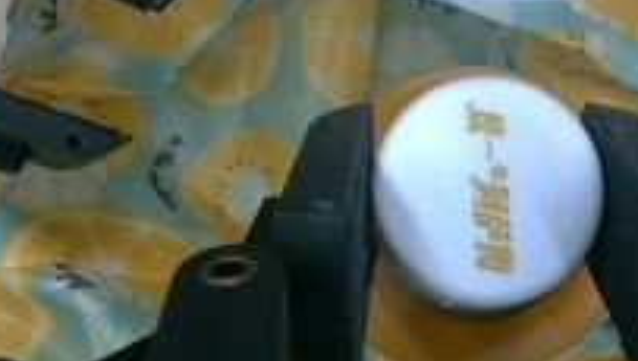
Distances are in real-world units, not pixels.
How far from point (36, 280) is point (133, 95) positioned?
6.8 centimetres

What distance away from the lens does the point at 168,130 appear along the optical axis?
23.5cm

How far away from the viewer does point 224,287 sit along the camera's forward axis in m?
0.070

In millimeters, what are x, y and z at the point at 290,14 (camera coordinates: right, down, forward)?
(-9, -55, 224)

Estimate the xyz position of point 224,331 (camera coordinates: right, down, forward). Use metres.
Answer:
(-0.008, 0.013, 0.064)

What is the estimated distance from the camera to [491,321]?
99 millimetres

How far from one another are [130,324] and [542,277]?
0.413 ft

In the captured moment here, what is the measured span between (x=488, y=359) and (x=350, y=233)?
38mm

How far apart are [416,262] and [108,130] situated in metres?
0.096

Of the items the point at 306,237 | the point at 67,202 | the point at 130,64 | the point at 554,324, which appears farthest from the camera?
the point at 130,64

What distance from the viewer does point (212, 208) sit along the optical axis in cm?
23.2

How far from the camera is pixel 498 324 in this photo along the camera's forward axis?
0.099 meters

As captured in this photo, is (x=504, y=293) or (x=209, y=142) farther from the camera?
(x=209, y=142)

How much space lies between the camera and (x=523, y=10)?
0.544ft

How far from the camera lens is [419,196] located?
8.9 cm

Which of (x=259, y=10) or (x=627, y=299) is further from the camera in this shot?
(x=259, y=10)

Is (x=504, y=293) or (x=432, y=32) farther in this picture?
(x=432, y=32)

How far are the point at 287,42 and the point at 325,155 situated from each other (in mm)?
144

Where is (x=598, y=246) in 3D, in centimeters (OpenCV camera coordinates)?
(3.9, 0.9, 9.1)

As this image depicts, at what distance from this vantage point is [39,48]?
198 millimetres

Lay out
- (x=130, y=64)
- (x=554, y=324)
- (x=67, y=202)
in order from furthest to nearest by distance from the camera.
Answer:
(x=130, y=64) > (x=67, y=202) > (x=554, y=324)

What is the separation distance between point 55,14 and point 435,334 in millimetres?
147

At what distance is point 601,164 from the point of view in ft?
0.294
